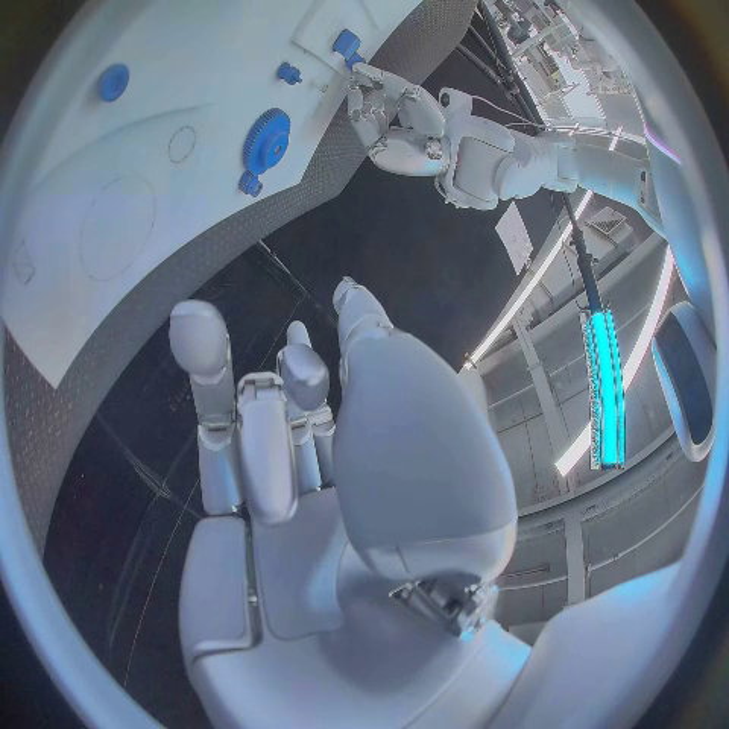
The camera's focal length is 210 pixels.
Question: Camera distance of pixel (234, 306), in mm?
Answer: 682

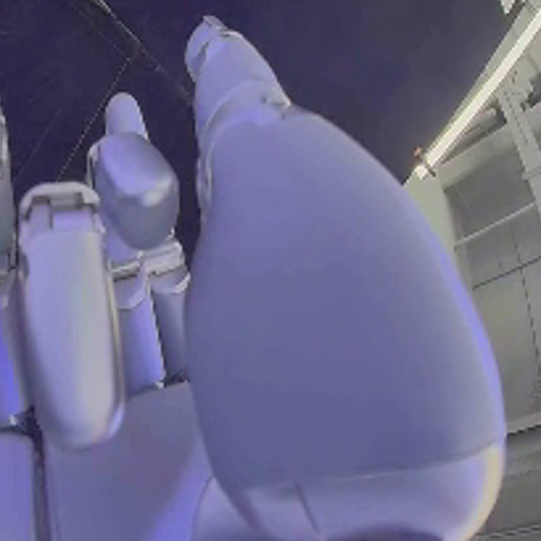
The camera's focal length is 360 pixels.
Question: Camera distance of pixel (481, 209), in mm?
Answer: 2771

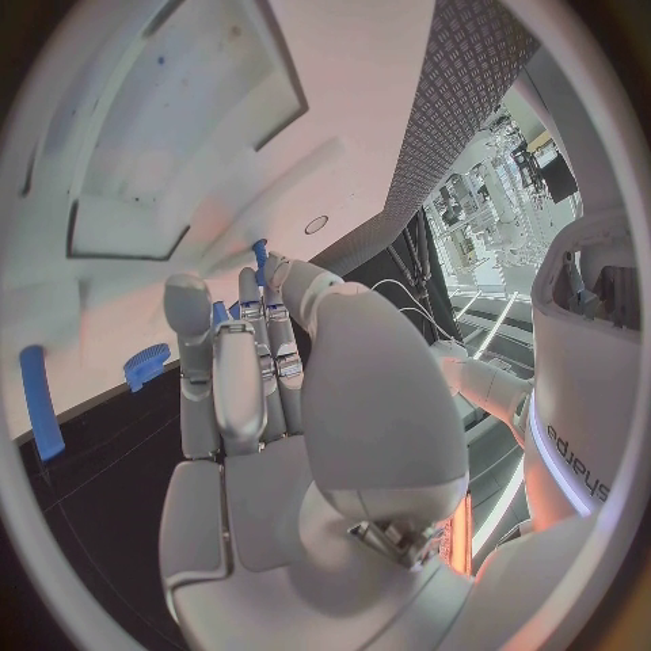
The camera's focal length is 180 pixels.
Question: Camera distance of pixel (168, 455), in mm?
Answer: 549

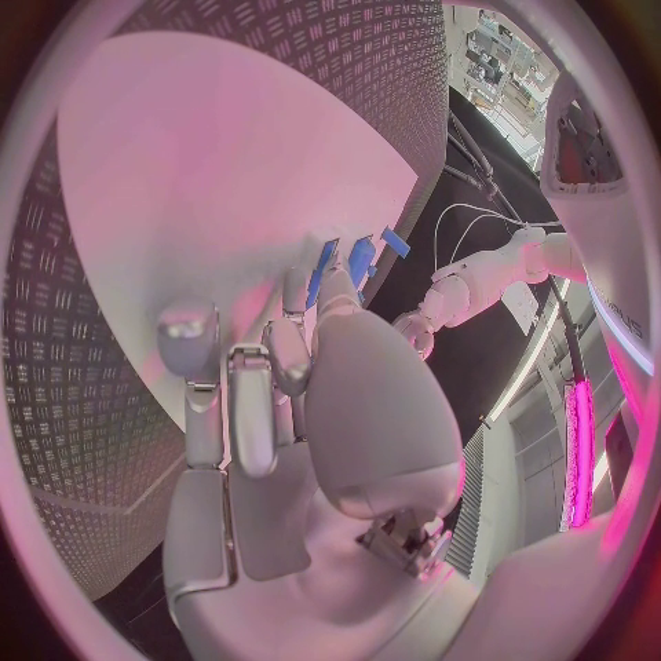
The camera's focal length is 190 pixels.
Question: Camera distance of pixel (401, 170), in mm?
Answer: 179

